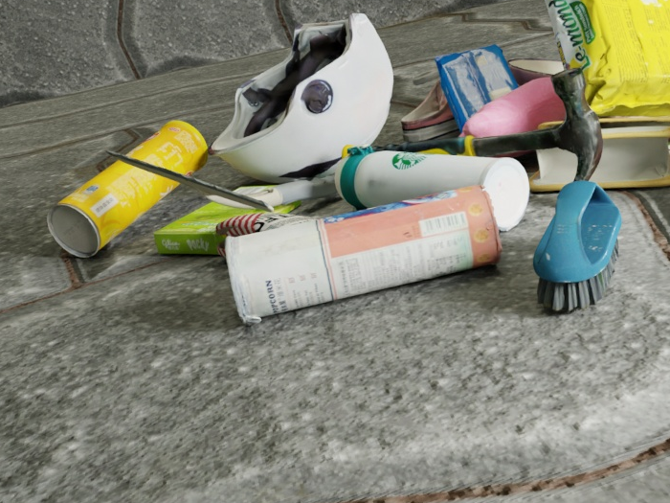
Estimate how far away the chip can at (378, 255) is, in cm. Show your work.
Edges: (230, 281), (497, 226)
True size parallel to the image plane: about 22.2 cm
Size in pixels = sqrt((497 - 230)^2 + (281 - 226)^2) = 273 px
Focal length: about 880 px
Distance = focal length * true size / size in pixels = 880 * 22.2 / 273 = 71.6 cm
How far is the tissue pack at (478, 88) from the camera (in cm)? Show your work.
Edges: (437, 56), (466, 122)
True size parallel to the image plane: about 9.4 cm
Size in pixels = sqrt((466 - 437)^2 + (122 - 56)^2) = 72 px
Distance = focal length * true size / size in pixels = 880 * 9.4 / 72 = 114.9 cm
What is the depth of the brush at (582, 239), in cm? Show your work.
Edges: (596, 184), (554, 312)
True size parallel to the image plane: about 10.2 cm
Size in pixels = sqrt((596 - 554)^2 + (312 - 184)^2) = 135 px
Distance = focal length * true size / size in pixels = 880 * 10.2 / 135 = 66.5 cm
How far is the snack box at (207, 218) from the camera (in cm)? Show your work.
Edges: (156, 249), (272, 186)
True size parallel to the image plane: about 14.5 cm
Size in pixels = sqrt((272 - 156)^2 + (249 - 186)^2) = 132 px
Distance = focal length * true size / size in pixels = 880 * 14.5 / 132 = 96.7 cm
